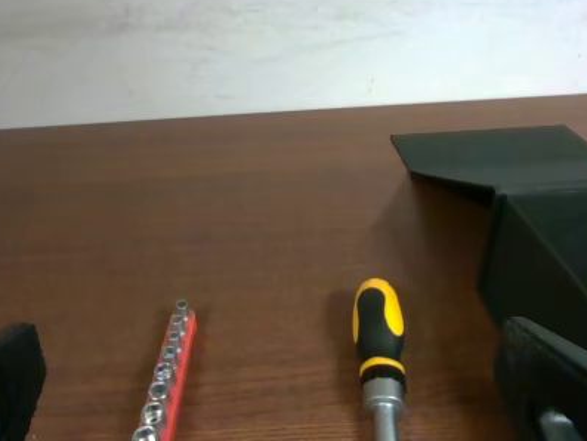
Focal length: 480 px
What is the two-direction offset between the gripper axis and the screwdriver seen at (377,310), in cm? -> 6.4 right; 12.7 down
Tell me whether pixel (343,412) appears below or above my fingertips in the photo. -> below
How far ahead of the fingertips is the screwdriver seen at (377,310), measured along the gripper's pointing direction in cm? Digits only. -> 15.3
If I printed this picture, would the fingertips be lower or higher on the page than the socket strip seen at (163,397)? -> higher
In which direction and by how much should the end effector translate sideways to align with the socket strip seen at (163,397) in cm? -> 5.7 left
